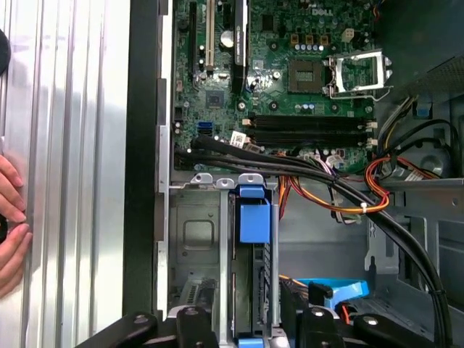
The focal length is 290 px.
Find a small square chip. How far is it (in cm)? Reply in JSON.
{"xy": [214, 97], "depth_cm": 34.3}
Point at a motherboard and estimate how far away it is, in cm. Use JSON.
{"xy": [254, 74], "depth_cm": 34.8}
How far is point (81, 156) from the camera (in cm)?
35.2
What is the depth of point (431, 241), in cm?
25.2
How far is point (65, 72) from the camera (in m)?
0.355
